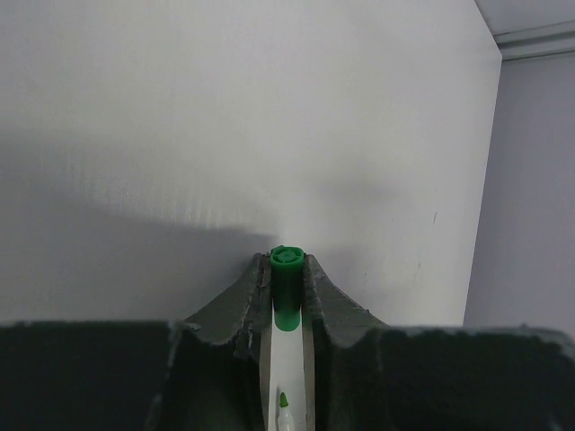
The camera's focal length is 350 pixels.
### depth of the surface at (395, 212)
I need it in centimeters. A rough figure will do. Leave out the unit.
24

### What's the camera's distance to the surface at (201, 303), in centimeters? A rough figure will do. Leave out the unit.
13

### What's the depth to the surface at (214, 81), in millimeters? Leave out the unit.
121

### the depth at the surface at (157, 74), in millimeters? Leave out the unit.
106

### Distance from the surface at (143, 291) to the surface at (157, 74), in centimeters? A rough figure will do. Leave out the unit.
7

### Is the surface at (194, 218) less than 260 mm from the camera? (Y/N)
Y.

